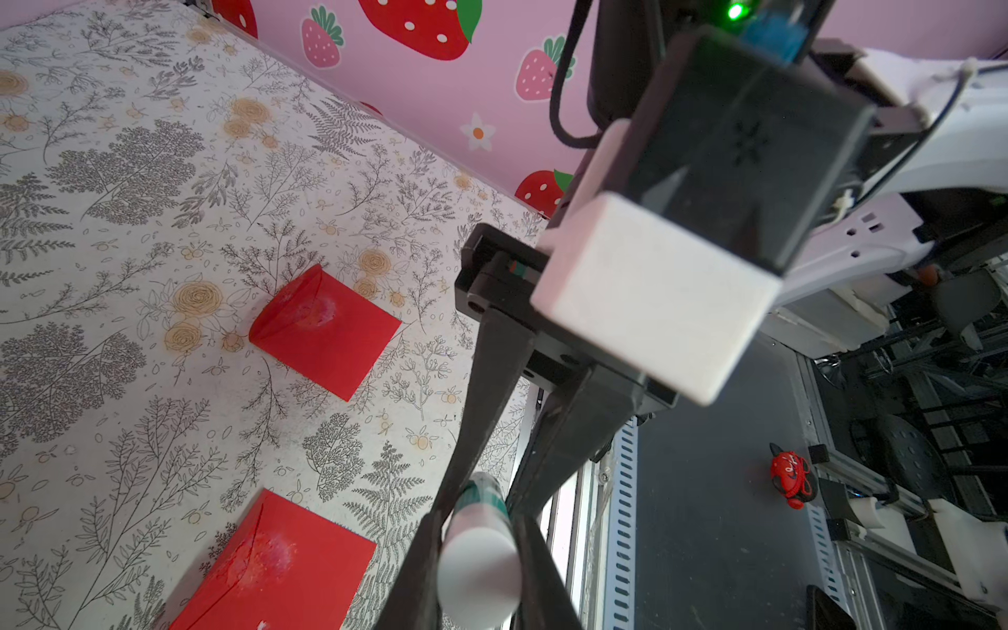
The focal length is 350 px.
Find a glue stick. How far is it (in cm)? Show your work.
Position in the image: (478, 563)
Endpoints: (441, 550), (517, 550)
Apparent size = 517 - 441 = 76 px
True size ≈ 1.6 cm
Distance = focal length * true size / apparent size = 350 * 1.6 / 76 = 7.4 cm
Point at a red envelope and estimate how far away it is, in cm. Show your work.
Position in the image: (316, 326)
Endpoints: (274, 297), (373, 363)
Apparent size = sqrt((373 - 274)^2 + (363 - 297)^2) = 119 px
True size ≈ 12.3 cm
Distance = focal length * true size / apparent size = 350 * 12.3 / 119 = 36.2 cm
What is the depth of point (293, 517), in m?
0.303
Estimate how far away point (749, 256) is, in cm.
5.2
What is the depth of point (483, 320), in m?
0.145
